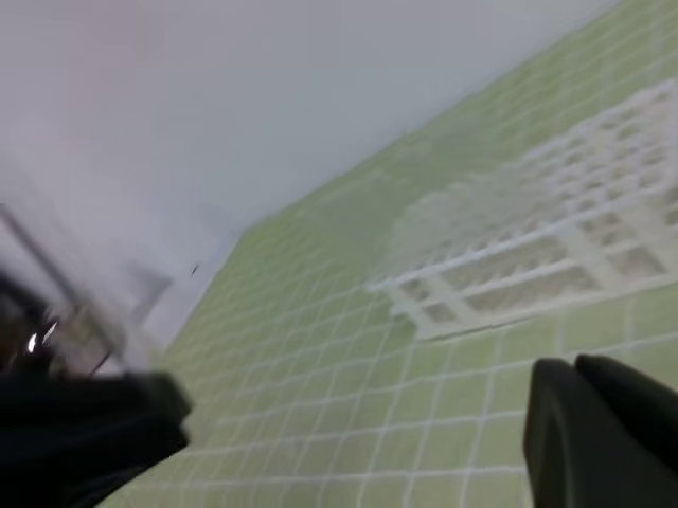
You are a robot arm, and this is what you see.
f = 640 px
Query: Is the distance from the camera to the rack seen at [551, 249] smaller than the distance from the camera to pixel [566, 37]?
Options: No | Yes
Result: Yes
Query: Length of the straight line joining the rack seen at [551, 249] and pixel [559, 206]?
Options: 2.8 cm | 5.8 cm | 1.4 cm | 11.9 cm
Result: 2.8 cm
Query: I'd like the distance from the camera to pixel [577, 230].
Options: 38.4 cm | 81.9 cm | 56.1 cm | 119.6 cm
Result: 38.4 cm
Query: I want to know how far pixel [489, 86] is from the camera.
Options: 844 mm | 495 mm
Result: 844 mm
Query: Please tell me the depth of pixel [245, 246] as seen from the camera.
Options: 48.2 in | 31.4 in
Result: 48.2 in
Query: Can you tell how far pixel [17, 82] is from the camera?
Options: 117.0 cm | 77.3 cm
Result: 117.0 cm
